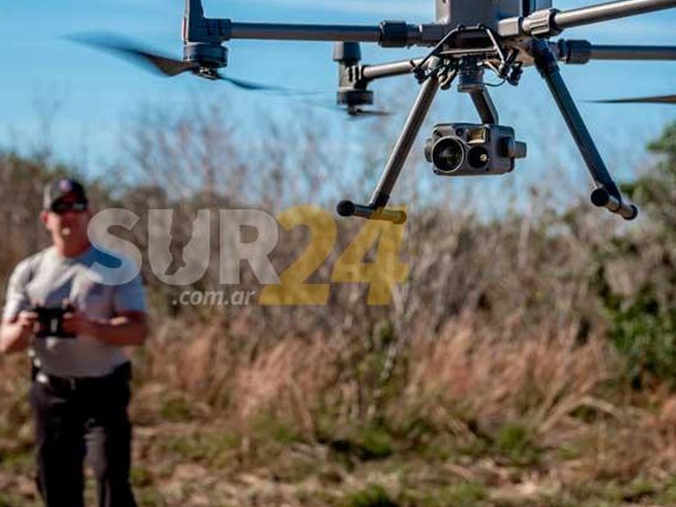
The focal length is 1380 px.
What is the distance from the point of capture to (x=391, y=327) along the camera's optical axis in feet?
36.5

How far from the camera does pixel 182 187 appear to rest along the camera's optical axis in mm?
12373

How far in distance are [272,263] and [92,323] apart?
606 centimetres

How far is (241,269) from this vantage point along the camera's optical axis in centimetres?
1196

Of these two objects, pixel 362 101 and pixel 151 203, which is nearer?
pixel 362 101

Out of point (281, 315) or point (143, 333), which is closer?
point (143, 333)

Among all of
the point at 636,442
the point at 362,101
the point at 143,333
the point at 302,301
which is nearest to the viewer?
the point at 362,101

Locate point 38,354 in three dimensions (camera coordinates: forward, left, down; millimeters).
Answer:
(5953, 1309, 441)

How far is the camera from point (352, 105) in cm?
490

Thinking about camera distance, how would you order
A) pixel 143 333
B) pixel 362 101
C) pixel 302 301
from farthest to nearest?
pixel 302 301, pixel 143 333, pixel 362 101

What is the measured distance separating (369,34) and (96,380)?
2.30 meters

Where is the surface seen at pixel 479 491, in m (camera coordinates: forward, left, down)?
(8.92, -0.91, 1.53)

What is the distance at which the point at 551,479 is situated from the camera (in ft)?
30.6

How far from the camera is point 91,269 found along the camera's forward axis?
6.06 metres

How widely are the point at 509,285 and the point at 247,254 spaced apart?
8.50 feet

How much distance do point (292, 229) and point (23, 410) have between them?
9.11ft

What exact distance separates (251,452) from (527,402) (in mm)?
2419

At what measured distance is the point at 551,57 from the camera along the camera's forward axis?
4.14 metres

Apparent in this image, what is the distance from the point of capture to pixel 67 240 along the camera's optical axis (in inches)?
240

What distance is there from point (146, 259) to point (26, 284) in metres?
6.29

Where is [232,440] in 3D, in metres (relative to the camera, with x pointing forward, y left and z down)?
(9.91, 0.76, 1.35)

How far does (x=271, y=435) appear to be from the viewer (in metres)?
9.95

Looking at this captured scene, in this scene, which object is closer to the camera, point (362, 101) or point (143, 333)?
point (362, 101)
